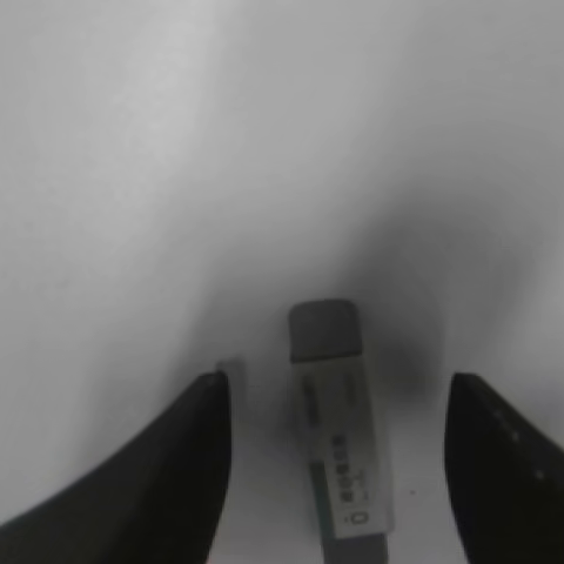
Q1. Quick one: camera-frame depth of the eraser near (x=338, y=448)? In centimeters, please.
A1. 11.0 cm

